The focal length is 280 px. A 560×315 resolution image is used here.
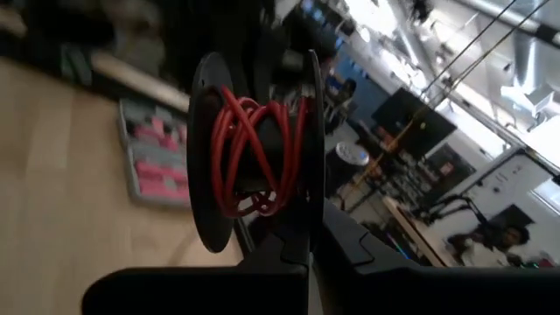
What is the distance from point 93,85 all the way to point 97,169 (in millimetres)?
214

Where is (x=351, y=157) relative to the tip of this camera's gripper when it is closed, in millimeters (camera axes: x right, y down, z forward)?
(236, -25, 906)

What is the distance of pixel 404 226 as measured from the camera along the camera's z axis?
2.157 m

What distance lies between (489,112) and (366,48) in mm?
2224

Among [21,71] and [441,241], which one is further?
[441,241]

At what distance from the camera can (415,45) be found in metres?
4.662

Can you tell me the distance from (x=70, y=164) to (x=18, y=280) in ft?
0.606

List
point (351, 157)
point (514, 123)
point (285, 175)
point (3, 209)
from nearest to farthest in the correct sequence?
point (285, 175)
point (3, 209)
point (351, 157)
point (514, 123)

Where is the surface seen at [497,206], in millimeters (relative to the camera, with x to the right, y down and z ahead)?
(2846, 625, 3719)

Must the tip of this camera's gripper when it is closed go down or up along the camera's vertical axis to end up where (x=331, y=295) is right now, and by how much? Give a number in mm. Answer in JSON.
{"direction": "down", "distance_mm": 17}

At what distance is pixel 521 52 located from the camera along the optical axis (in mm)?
3230

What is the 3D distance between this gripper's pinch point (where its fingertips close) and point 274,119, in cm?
3.6

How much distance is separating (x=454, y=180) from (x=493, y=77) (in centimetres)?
153.7

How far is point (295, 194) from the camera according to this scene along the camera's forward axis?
0.104 m

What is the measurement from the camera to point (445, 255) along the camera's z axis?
2.283 meters

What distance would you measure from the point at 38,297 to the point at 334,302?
1.167 feet

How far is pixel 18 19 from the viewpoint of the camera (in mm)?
552

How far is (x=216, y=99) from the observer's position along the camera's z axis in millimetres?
113

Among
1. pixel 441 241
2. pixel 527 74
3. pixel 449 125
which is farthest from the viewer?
pixel 527 74

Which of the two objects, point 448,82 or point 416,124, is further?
point 448,82

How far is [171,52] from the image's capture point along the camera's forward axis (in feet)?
0.565

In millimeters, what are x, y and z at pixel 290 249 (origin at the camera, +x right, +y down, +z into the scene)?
(2, 20, 64)

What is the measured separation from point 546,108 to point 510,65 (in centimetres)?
78.9

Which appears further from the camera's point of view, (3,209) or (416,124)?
(416,124)

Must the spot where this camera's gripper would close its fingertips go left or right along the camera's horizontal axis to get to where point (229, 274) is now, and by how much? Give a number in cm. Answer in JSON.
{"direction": "left", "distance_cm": 1.7}

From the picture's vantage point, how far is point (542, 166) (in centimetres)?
348.2

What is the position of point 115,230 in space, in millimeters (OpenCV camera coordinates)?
(-236, 101, 398)
